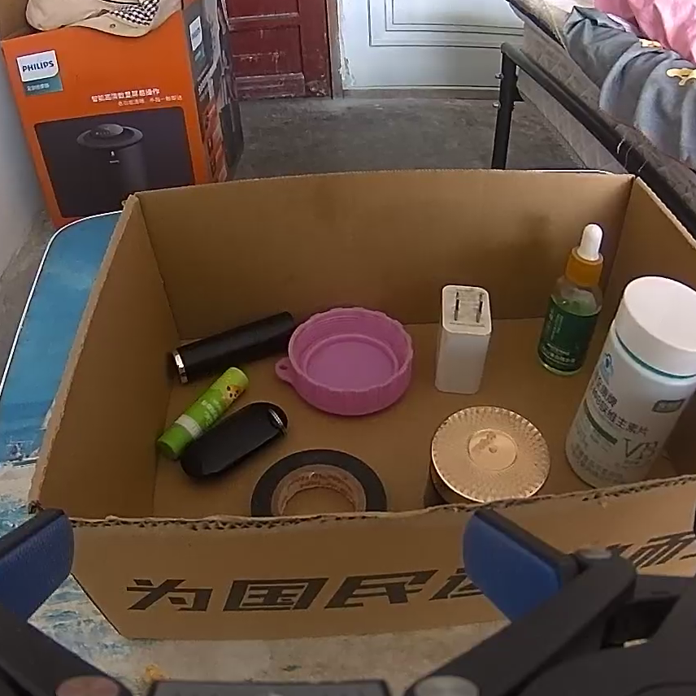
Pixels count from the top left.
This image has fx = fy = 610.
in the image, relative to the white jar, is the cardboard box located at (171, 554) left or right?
left
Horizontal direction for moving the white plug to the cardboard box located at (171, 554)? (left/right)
left
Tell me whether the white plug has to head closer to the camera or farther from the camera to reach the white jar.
closer
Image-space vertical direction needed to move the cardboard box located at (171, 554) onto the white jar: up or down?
up
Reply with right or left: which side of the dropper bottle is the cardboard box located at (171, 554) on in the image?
left
